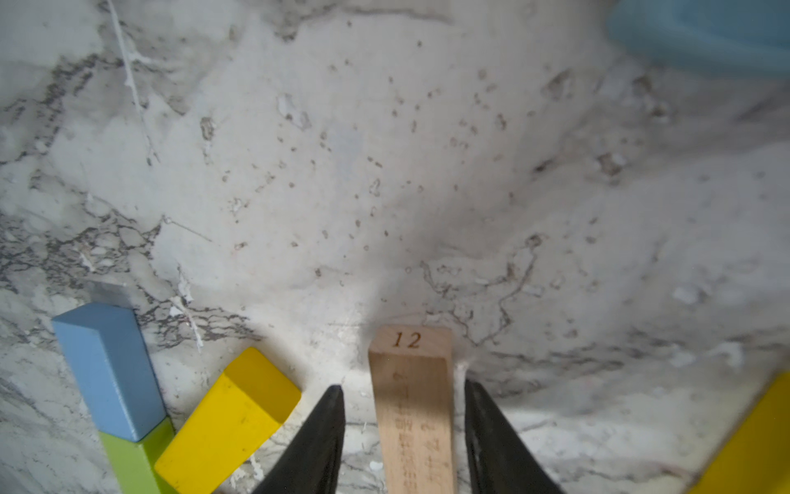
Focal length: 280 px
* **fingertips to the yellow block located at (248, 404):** 5.8 centimeters
